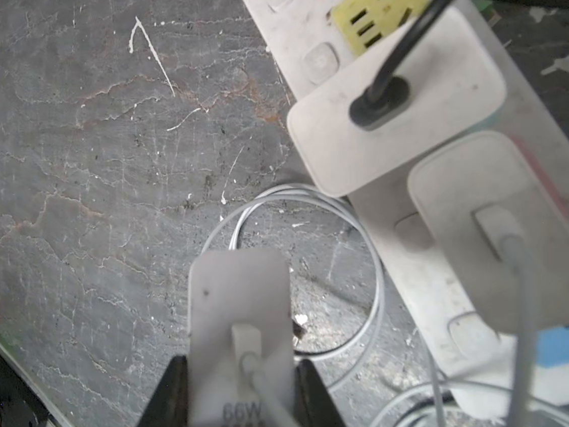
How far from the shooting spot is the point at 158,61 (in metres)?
0.231

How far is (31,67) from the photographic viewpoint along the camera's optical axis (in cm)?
29.0

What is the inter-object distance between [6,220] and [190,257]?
0.791 ft

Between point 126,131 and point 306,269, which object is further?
point 126,131

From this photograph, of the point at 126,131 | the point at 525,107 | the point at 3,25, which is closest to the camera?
the point at 525,107

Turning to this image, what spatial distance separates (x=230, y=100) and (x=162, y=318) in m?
0.159

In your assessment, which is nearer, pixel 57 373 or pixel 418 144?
pixel 418 144

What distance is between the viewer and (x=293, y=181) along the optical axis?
8.00 inches

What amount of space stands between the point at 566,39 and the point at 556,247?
4.43 inches

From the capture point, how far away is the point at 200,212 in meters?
0.231

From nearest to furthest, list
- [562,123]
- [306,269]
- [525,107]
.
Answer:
[525,107] → [562,123] → [306,269]

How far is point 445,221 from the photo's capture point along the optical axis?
0.095 metres

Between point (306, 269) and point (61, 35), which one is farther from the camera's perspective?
point (61, 35)

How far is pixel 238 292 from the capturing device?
93 millimetres

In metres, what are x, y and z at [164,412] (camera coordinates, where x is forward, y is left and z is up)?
(0.076, 0.027, -0.040)

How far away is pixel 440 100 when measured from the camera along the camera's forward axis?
0.093m

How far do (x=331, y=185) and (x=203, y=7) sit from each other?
6.89 inches

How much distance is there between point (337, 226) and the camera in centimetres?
19.7

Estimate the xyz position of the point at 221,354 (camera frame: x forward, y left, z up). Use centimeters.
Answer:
(8.9, 1.7, -3.3)

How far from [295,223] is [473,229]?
0.120 m

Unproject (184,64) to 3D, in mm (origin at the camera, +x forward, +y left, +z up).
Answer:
(223, 71, 98)

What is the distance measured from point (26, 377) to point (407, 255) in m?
0.392

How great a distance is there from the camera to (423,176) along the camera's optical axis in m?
0.095
